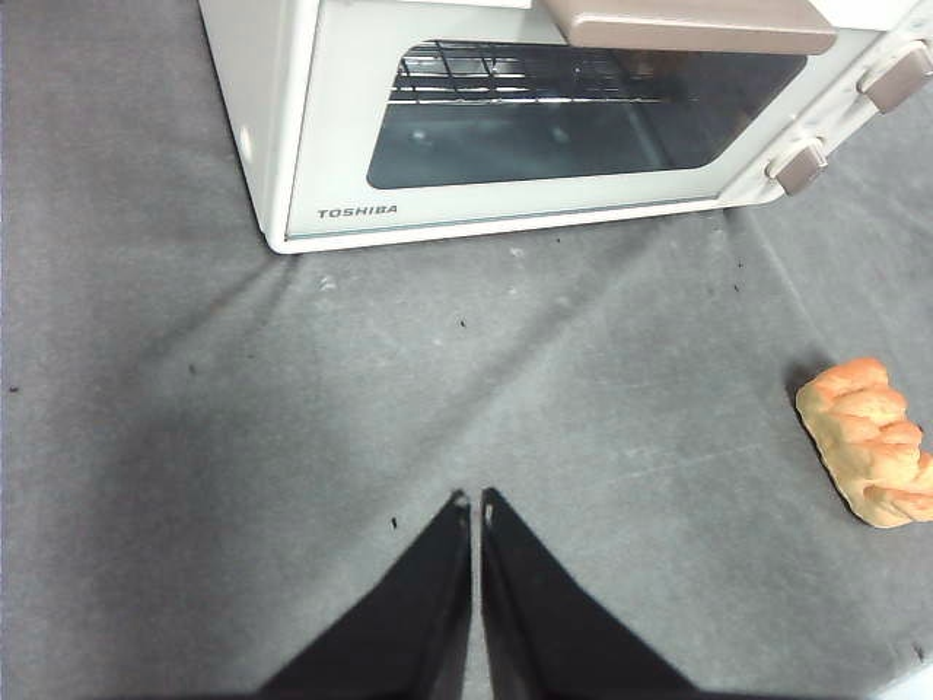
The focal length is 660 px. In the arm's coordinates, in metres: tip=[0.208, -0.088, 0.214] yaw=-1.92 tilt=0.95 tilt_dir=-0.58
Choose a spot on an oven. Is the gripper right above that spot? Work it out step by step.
Oven: pixel (554, 118)
Where the gripper would land: (346, 637)
Offset right in the image ≈ 0.104 m
Offset up in the image ≈ 0.328 m
Image right, in the arm's axes = (cos(yaw), sin(yaw)) = (cos(-1.92), sin(-1.92)) = (-0.342, -0.940)
Image up, in the arm's axes = (-sin(yaw), cos(yaw)) = (0.940, -0.342)
Move = offset right × image right + offset up × image up = 0.104 × (-0.342, -0.940) + 0.328 × (0.940, -0.342) = (0.273, -0.210) m
Goal = tip + move = (0.208, -0.088) + (0.273, -0.210) = (0.481, -0.298) m
Distance to move = √(0.273² + (-0.210)²) = 0.344 m
Lined up (within 0.02 m)? 0.344 ≥ 0.02, so no
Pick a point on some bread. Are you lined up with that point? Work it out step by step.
Bread: pixel (873, 442)
Where the gripper would land: (346, 637)
Offset right in the image ≈ 0.299 m
Offset up in the image ≈ 0.115 m
Image right, in the arm's axes = (cos(yaw), sin(yaw)) = (cos(-1.92), sin(-1.92)) = (-0.342, -0.940)
Image up, in the arm's axes = (-sin(yaw), cos(yaw)) = (0.940, -0.342)
Move = offset right × image right + offset up × image up = 0.299 × (-0.342, -0.940) + 0.115 × (0.940, -0.342) = (0.006, -0.320) m
Goal = tip + move = (0.208, -0.088) + (0.006, -0.320) = (0.214, -0.408) m
Distance to move = √(0.006² + (-0.320)²) = 0.320 m
Lined up (within 0.02 m)? 0.320 ≥ 0.02, so no
